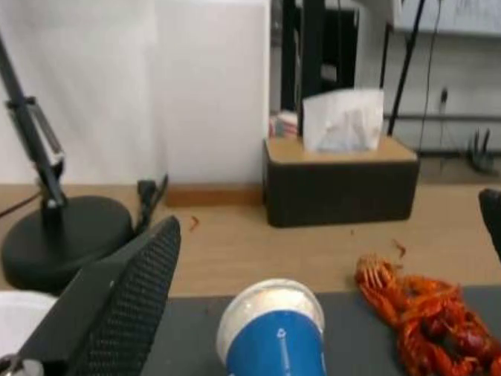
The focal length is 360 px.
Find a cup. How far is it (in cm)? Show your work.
Position in the image: (279, 365)
Edges: (224, 367), (324, 359)
Size in pixels = √((324 - 224)² + (367 - 359)²) = 100 px
Physical size ≈ 7.4 cm
Distance = focal length × physical size / size in pixels = 360 × 7.4 / 100 = 26.6 cm
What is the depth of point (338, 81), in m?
2.555
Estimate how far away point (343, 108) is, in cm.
55.1
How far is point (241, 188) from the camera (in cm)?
58.2
